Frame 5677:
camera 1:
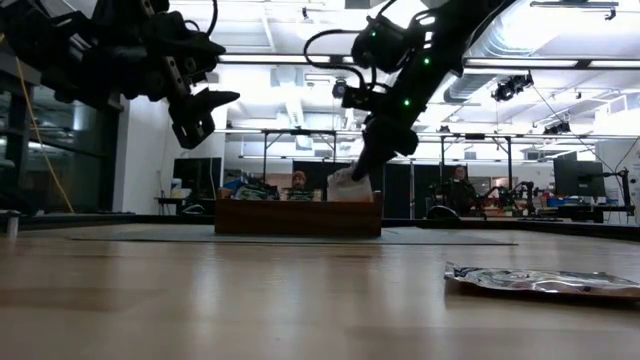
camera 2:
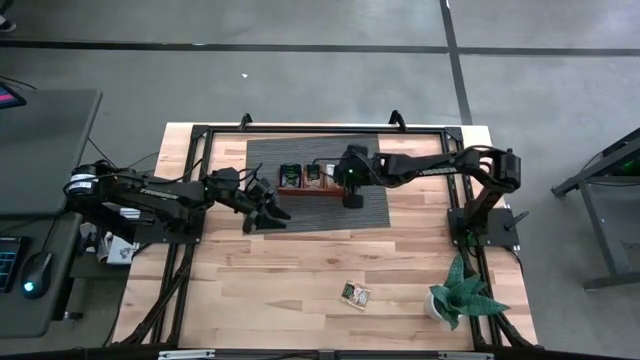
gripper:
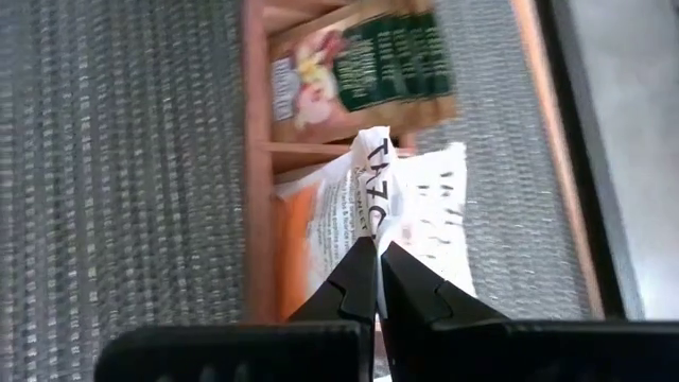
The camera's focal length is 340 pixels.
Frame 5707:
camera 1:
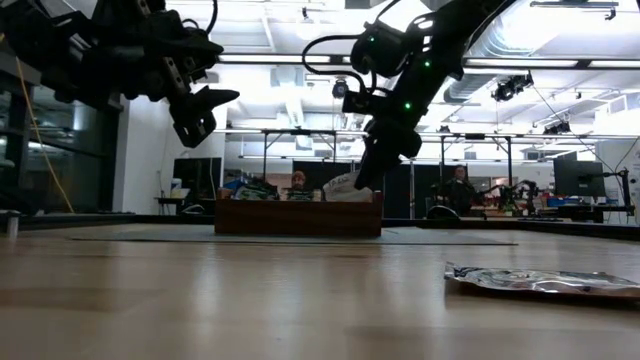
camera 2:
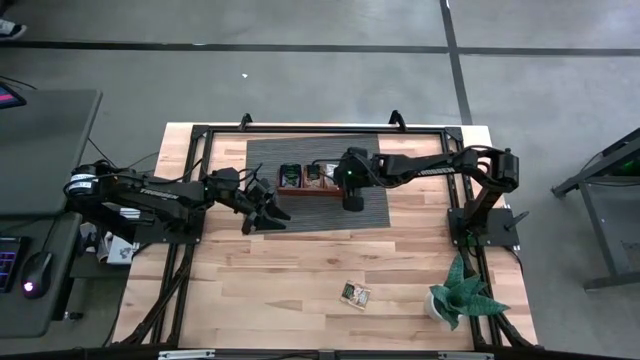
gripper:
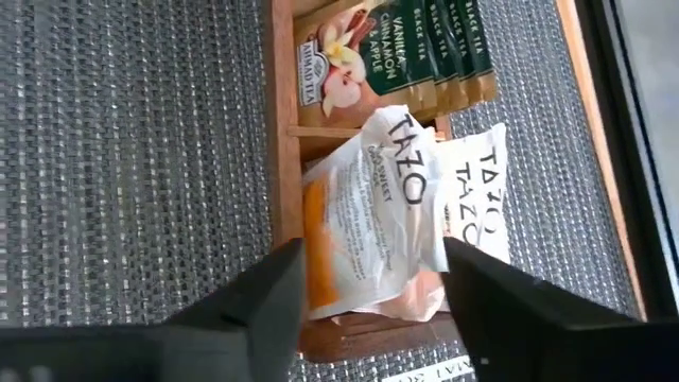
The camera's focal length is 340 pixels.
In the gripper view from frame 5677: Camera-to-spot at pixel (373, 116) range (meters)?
0.156

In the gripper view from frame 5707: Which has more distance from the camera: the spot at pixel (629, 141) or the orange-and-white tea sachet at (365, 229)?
spot at pixel (629, 141)

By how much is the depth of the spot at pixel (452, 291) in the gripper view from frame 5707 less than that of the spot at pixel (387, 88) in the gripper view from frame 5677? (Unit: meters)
0.060

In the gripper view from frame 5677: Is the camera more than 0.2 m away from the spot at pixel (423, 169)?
No.

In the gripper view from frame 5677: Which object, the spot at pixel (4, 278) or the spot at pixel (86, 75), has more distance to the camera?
spot at pixel (86, 75)

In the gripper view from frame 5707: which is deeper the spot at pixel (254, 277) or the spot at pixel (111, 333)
spot at pixel (254, 277)

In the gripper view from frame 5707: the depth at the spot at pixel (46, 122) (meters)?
0.154

